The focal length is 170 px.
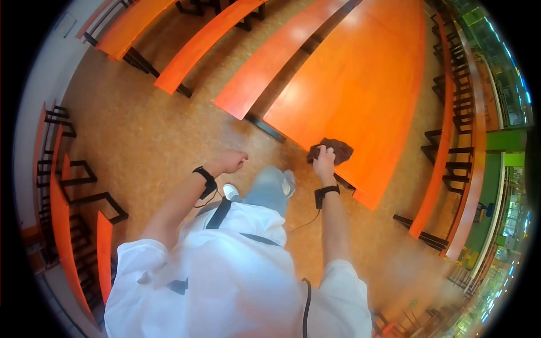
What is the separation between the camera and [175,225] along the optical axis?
0.317 meters

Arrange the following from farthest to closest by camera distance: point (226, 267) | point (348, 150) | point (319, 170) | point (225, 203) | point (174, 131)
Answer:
point (174, 131) → point (348, 150) → point (319, 170) → point (225, 203) → point (226, 267)

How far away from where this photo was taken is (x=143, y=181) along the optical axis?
1322mm

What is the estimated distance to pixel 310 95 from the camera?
26.59 inches

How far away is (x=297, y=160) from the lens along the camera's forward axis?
1.425 m

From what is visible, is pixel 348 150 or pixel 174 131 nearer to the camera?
pixel 348 150

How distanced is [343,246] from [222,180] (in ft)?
4.042

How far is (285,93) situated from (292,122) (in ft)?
0.436

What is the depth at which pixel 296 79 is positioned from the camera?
678mm

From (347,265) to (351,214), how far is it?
130.6 centimetres

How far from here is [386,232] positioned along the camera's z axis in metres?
1.468

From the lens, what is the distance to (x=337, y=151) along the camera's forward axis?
676 mm

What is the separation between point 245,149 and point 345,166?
96.2 cm

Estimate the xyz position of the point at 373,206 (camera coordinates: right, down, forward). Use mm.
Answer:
(706, 273, 1076)

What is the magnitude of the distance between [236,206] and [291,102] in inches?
18.26

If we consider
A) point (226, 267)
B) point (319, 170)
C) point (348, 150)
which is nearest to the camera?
point (226, 267)

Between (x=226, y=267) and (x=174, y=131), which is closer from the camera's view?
(x=226, y=267)

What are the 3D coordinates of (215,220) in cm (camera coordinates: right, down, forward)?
(-15.4, 13.2, 41.1)

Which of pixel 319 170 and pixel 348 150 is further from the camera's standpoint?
pixel 348 150

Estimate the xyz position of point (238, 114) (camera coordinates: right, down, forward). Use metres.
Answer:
(-0.231, -0.345, 1.040)

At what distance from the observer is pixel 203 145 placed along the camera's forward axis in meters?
1.430

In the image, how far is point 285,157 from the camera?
1470 mm

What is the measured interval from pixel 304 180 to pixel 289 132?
0.813 metres
